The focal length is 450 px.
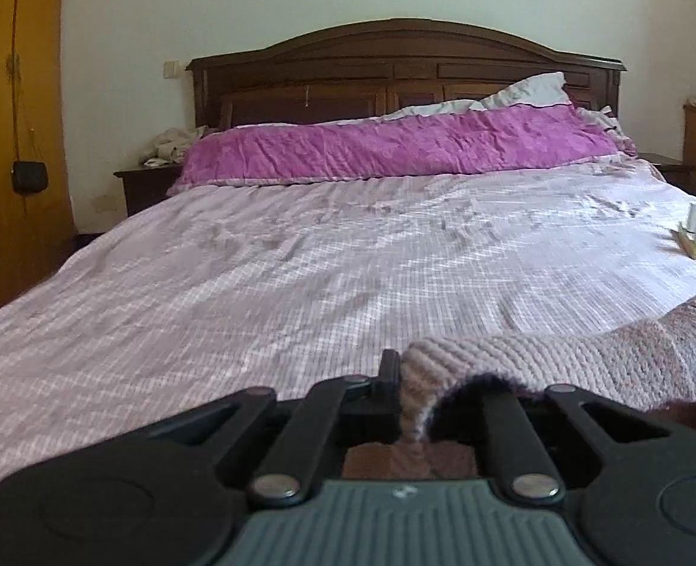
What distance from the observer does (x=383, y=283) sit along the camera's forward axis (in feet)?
2.142

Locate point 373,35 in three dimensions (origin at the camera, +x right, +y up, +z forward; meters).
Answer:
(0.090, 1.141, 1.830)

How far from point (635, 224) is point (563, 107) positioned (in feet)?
3.712

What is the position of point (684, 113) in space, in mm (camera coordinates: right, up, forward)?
(1883, 944, 1841)

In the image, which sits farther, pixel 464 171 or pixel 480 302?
pixel 464 171

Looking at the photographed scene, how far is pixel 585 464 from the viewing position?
0.217 feet

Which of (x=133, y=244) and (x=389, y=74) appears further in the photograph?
(x=389, y=74)

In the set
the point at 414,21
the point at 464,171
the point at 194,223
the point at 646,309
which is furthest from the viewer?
the point at 414,21

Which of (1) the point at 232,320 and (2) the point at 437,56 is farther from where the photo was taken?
(2) the point at 437,56

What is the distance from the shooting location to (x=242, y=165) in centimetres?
144.8

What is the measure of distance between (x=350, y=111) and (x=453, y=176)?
74.5 cm

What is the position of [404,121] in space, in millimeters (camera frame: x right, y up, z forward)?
(209, 619, 1611)

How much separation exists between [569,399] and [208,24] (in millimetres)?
2360

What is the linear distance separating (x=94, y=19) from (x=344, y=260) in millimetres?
2332

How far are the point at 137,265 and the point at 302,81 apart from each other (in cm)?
146.5

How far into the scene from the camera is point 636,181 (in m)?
1.237

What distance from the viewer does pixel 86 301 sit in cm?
63.2

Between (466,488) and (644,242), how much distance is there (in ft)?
2.994

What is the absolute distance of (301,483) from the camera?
65 millimetres

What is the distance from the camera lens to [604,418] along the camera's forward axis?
8.0 centimetres

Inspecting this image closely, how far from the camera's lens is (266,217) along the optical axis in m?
1.090

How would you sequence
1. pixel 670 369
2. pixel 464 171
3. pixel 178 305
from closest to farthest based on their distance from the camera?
1. pixel 670 369
2. pixel 178 305
3. pixel 464 171

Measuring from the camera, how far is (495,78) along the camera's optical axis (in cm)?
187.0
